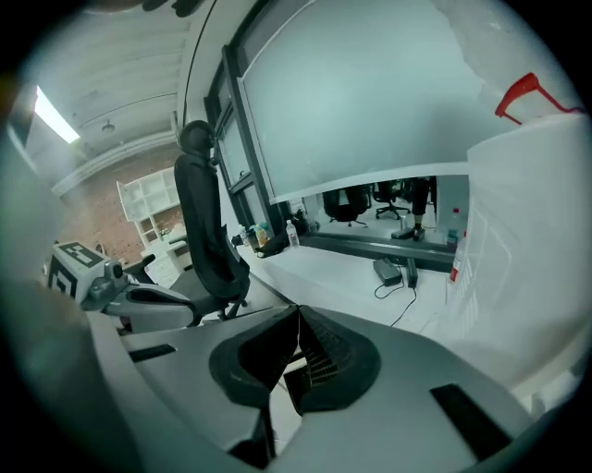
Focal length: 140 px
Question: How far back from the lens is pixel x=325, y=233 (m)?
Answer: about 1.088 m

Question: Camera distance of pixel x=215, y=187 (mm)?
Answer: about 662 mm

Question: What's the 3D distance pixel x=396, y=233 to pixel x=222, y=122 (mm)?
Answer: about 2027 mm

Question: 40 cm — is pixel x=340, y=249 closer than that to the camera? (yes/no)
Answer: no

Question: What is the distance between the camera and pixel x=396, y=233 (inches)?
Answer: about 29.9 in

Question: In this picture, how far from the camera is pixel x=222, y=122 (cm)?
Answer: about 122.1 cm

